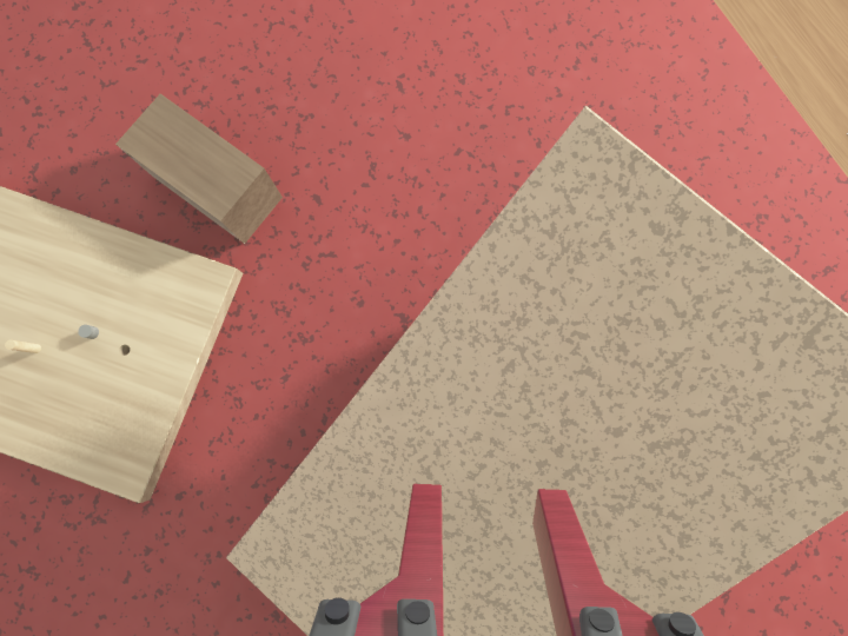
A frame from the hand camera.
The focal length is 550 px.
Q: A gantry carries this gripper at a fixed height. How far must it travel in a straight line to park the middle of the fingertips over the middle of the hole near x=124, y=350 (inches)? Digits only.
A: 7
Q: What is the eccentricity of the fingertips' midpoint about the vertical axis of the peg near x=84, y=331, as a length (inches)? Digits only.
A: 7
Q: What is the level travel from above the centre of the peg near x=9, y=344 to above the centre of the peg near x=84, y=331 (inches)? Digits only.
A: 1
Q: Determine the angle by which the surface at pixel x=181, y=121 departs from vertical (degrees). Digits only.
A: 90
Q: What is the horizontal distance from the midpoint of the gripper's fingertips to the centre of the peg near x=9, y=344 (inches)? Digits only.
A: 8
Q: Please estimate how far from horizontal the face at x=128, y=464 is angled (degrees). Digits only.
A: 0
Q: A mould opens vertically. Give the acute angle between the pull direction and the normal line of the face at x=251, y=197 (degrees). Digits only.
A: 90
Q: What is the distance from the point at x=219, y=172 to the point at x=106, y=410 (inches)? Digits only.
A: 5
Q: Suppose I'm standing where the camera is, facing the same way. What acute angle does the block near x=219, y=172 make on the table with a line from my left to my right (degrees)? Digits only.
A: 36
